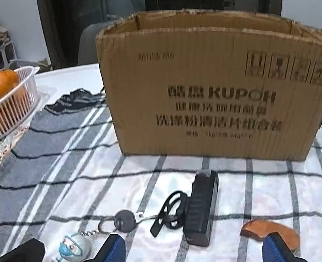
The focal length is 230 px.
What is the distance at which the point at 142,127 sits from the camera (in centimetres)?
25.3

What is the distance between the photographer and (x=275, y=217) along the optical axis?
0.617 ft

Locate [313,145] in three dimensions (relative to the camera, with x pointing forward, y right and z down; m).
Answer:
(0.265, 0.209, 0.011)

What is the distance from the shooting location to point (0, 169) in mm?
287

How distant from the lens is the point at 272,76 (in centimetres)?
18.6

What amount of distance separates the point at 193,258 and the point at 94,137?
0.22m

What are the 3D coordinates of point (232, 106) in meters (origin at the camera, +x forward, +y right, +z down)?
(0.214, 0.069, -0.025)

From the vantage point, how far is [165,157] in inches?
10.79

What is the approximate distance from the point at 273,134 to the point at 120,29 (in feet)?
0.70

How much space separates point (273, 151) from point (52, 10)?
1.76 m

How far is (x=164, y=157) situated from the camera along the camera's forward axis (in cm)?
27.4

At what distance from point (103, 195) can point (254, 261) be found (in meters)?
0.17

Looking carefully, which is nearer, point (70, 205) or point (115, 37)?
point (115, 37)

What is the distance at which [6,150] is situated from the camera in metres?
0.35

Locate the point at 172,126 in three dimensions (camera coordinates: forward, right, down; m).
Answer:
(0.244, 0.012, -0.005)

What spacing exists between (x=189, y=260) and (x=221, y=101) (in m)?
0.15

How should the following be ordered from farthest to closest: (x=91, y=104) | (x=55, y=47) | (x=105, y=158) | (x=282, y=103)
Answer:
(x=55, y=47)
(x=91, y=104)
(x=105, y=158)
(x=282, y=103)

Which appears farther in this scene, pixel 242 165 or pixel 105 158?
pixel 105 158

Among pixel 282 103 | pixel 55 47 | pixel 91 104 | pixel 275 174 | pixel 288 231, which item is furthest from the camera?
pixel 55 47

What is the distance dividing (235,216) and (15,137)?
0.41 m

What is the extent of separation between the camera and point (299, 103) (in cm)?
19.5

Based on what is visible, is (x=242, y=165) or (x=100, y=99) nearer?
(x=242, y=165)

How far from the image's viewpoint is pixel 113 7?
1.41 m
